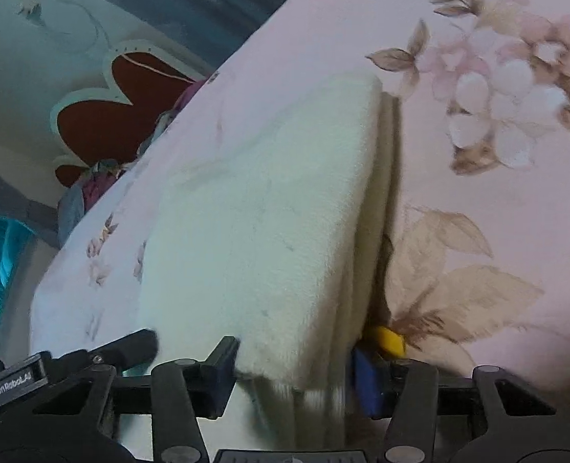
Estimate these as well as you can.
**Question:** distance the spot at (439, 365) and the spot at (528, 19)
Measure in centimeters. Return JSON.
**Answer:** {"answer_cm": 16.3}

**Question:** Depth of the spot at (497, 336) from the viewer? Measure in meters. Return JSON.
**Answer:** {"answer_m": 0.103}

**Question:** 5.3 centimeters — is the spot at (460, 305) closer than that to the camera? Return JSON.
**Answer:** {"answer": false}

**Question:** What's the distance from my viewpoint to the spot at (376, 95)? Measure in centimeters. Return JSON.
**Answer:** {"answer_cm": 16.0}

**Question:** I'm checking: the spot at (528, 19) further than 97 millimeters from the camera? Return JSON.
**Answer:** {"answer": true}

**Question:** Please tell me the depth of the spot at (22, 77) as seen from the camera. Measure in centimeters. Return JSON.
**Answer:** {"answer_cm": 163.7}

